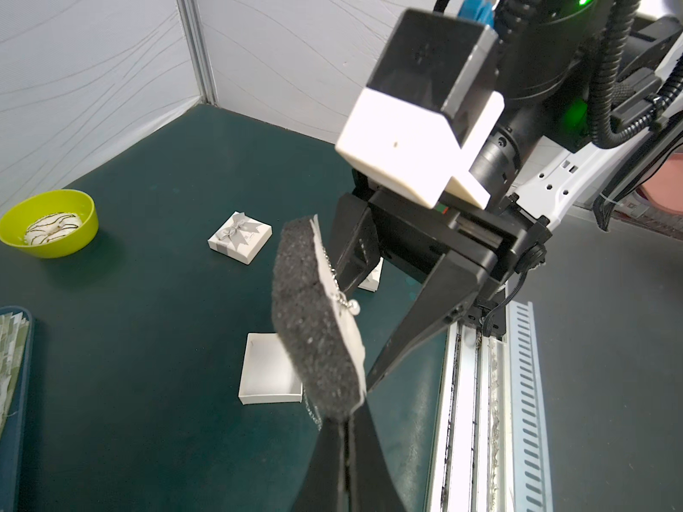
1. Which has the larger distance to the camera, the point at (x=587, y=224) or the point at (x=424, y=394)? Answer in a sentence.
Of the point at (x=587, y=224) and the point at (x=424, y=394), the one with the larger depth is the point at (x=587, y=224).
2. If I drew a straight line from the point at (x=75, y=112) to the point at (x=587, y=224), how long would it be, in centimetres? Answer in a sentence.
The point at (x=75, y=112) and the point at (x=587, y=224) are 105.2 centimeters apart.
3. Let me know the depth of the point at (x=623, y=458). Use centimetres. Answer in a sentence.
The point at (x=623, y=458) appears at a camera distance of 35.2 centimeters.
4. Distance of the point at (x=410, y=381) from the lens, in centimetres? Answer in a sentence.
The point at (x=410, y=381) is at a depth of 38.8 centimeters.
